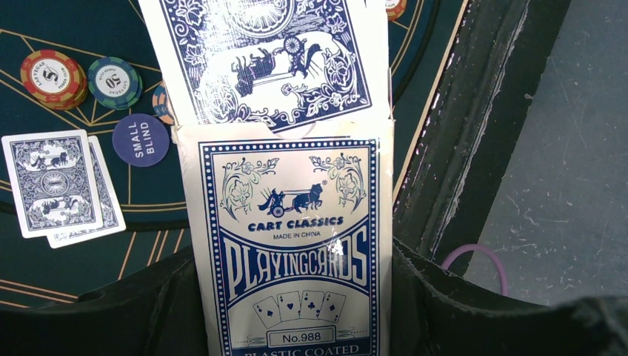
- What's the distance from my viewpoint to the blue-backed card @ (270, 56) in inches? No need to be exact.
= 4
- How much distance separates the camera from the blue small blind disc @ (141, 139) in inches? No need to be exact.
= 11
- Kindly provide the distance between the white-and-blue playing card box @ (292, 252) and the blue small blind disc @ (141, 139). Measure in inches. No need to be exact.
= 10
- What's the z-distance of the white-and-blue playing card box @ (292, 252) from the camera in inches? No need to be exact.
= 4
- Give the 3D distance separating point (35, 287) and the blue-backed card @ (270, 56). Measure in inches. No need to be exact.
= 13
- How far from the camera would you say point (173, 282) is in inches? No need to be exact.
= 3
